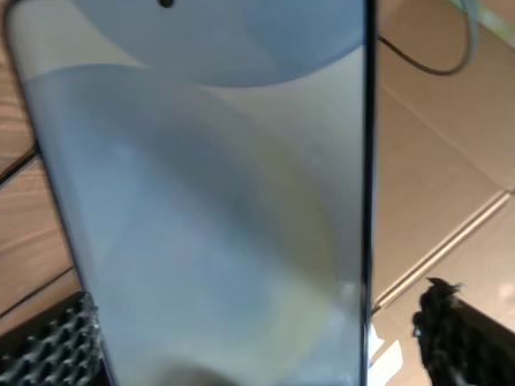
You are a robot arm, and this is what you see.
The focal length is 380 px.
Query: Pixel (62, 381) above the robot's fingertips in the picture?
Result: Nope.
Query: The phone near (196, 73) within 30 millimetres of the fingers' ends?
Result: Nope.
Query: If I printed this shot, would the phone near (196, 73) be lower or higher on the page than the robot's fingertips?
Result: Higher.
